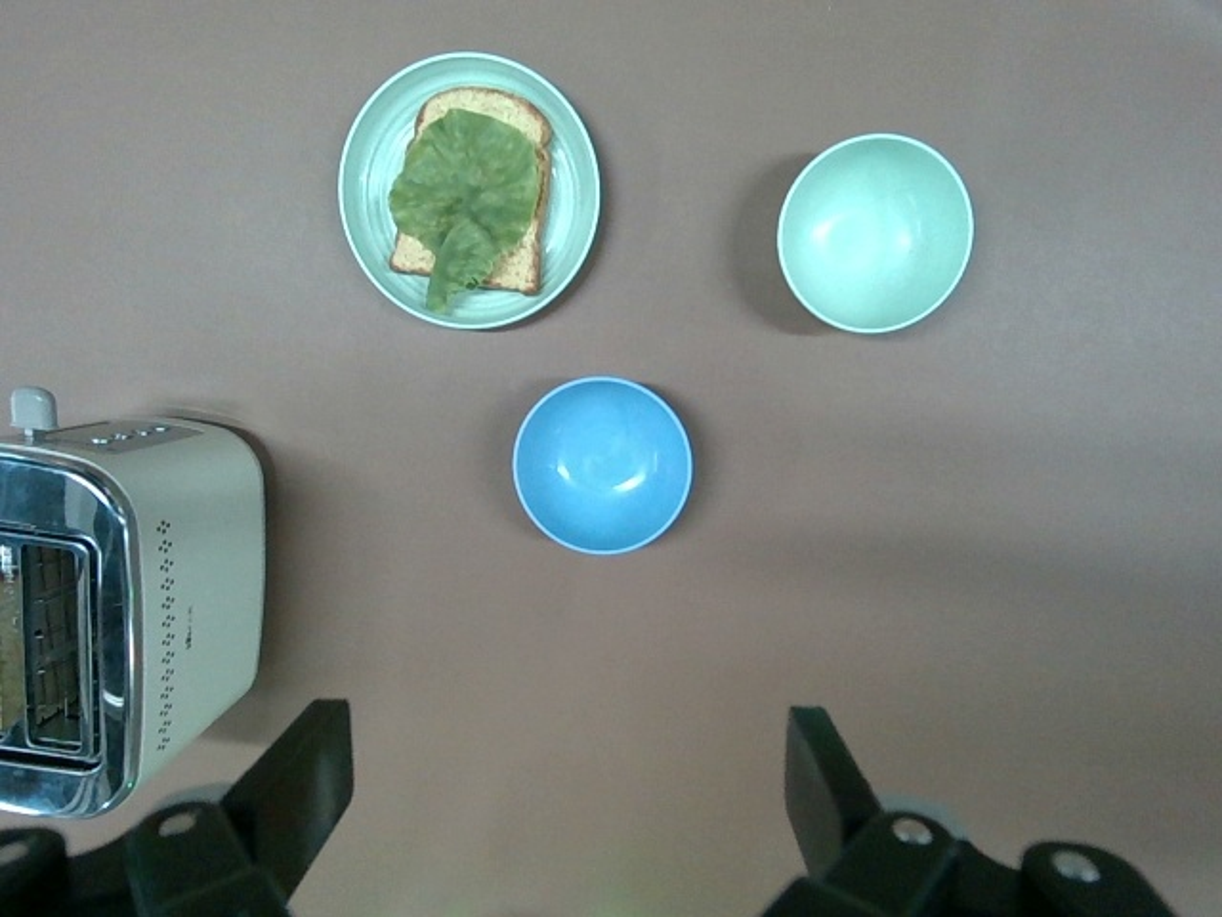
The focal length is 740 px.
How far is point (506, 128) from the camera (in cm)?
54.2
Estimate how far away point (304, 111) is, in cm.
57.3
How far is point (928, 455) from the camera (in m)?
0.59
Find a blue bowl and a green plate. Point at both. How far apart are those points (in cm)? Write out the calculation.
Blue bowl: at (602, 465), depth: about 60.3 cm
Green plate: at (373, 144), depth: about 56.2 cm
Offset in the image plane: about 30.1 cm
Depth offset = 60.3 - 56.2 = 4.1 cm
Total distance = sqrt(offset in the image plane^2 + depth offset^2) = sqrt(30.1^2 + 4.1^2) = 30.4 cm
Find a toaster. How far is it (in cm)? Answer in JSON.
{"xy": [126, 612], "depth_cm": 46.5}
